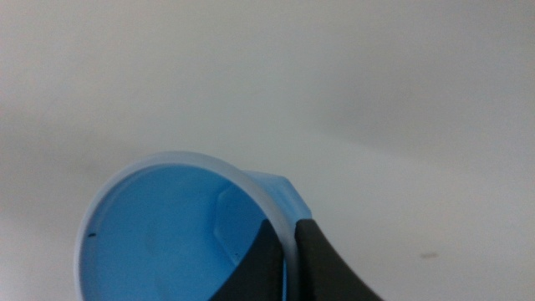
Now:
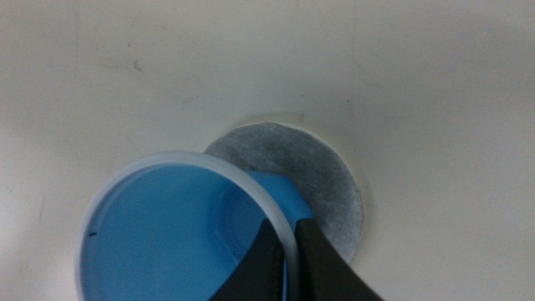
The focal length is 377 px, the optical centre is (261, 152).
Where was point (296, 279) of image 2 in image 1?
on the gripper
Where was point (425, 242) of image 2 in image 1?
hidden
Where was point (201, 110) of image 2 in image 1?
hidden
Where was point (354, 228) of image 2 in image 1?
hidden
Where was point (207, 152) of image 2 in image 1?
hidden
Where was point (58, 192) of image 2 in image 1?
[39, 264]
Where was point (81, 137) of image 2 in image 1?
[54, 222]
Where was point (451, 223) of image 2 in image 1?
hidden
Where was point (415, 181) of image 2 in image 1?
hidden
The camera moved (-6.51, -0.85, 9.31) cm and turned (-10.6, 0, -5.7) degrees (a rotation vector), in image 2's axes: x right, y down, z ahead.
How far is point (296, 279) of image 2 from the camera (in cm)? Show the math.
In image 1: it moves with the camera, so can't triangulate
Estimated depth ≈ 10.2 cm
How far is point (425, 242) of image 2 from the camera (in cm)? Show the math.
In image 1: hidden, so can't triangulate
Estimated depth ≈ 17.3 cm
